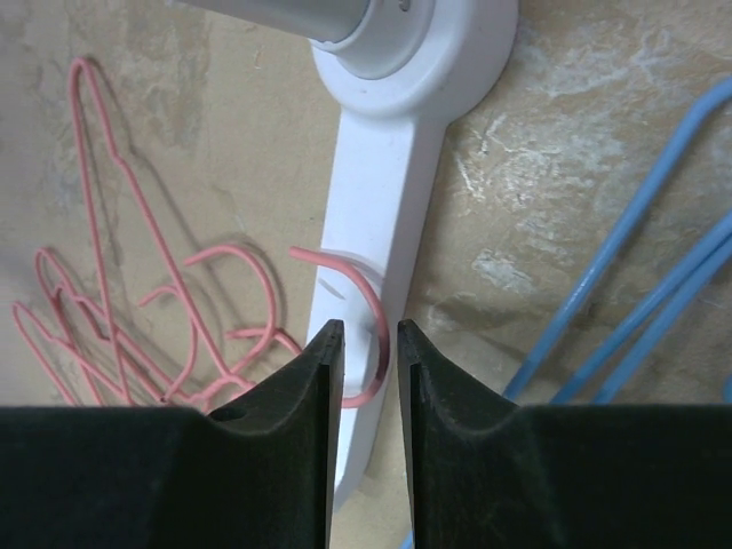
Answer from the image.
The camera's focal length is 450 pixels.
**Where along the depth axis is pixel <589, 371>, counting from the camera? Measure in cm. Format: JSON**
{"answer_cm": 13.0}

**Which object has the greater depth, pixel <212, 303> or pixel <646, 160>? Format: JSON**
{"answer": "pixel <212, 303>"}

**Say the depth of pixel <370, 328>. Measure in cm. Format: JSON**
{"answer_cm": 15.6}

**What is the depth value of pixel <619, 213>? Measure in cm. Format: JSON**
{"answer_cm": 12.3}

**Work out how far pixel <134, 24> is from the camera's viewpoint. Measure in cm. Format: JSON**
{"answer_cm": 23.4}

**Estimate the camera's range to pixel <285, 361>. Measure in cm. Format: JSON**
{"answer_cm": 21.6}

